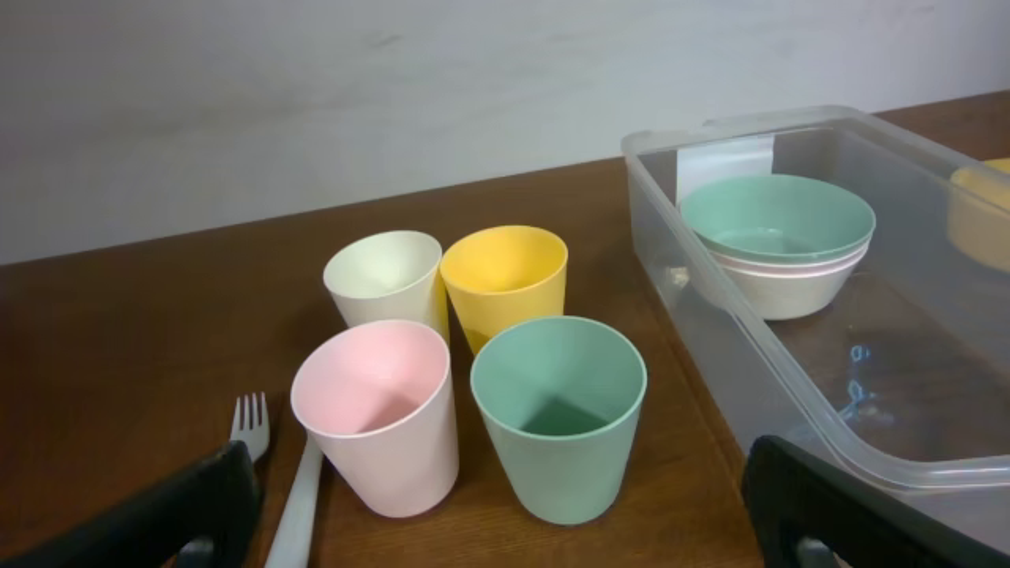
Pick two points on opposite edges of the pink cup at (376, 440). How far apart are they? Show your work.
True span: about 9.8 cm
Opposite edges: (365, 323), (383, 515)
Span in pixels = sqrt((383 - 365)^2 + (515 - 323)^2) = 193 px
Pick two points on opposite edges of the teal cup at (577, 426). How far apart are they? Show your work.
True span: about 9.7 cm
Opposite edges: (534, 319), (609, 505)
Span in pixels = sqrt((609 - 534)^2 + (505 - 319)^2) = 201 px
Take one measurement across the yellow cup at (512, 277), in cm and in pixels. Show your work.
True span: about 7.5 cm
Opposite edges: (451, 302), (567, 255)
Span in pixels = sqrt((567 - 451)^2 + (302 - 255)^2) = 125 px
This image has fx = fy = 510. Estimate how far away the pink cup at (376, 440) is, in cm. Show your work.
Distance = focal length * true span / span in pixels = 510 * 9.8 / 193 = 25.9 cm
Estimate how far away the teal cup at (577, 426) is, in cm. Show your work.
Distance = focal length * true span / span in pixels = 510 * 9.7 / 201 = 24.6 cm
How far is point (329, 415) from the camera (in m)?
0.258
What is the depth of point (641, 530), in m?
0.249
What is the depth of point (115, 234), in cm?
58.7
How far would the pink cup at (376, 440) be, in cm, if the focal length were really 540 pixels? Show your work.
Distance = focal length * true span / span in pixels = 540 * 9.8 / 193 = 27.4 cm
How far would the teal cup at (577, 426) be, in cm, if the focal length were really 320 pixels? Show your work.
Distance = focal length * true span / span in pixels = 320 * 9.7 / 201 = 15.4 cm
